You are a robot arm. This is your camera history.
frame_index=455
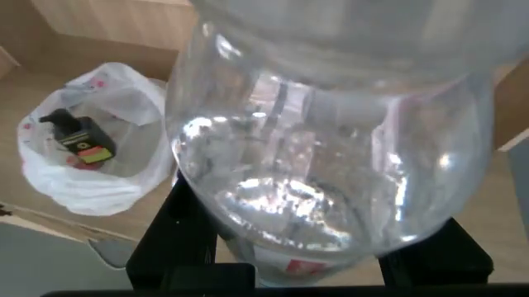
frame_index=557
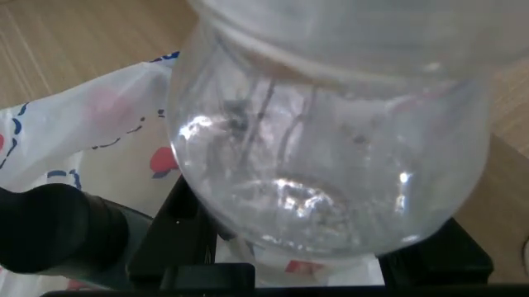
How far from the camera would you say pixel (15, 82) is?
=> It's about 236 millimeters away.
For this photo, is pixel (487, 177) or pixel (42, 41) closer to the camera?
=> Going with pixel (487, 177).
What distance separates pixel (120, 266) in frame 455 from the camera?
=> That's 1065 millimeters.
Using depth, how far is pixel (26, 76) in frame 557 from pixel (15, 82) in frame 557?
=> About 10 millimeters.
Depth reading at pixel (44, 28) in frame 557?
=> I'd estimate 266 millimeters.
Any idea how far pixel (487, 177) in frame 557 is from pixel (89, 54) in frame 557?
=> My estimate is 372 millimeters.
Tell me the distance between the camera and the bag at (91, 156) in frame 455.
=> Approximately 503 millimeters.
